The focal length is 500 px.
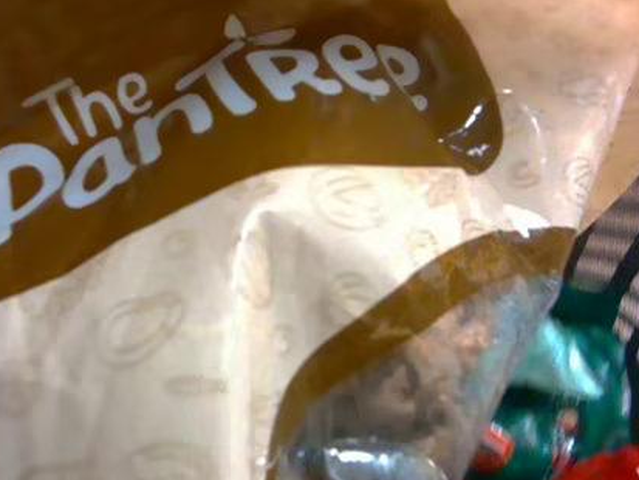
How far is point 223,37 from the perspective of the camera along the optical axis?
0.249ft

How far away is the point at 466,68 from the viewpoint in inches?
3.15

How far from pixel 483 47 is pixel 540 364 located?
23.8 centimetres

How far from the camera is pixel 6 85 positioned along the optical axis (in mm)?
68

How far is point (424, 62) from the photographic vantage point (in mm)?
79

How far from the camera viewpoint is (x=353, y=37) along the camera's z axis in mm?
79

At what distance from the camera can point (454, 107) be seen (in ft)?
0.25

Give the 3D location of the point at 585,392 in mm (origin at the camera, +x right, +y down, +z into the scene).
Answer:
(141, 81, 279)

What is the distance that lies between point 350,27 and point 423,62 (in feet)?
0.04

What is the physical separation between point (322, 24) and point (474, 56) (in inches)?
0.97

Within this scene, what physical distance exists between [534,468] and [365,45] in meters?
0.27

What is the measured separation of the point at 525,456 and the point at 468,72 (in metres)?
0.26

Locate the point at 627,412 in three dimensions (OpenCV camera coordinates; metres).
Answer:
(0.170, 0.095, 0.292)

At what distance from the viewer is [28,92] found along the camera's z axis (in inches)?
2.72

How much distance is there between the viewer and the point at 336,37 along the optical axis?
7.8 centimetres

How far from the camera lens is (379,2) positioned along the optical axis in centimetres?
8.1

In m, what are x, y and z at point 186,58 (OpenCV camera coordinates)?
(-0.020, -0.028, 0.074)
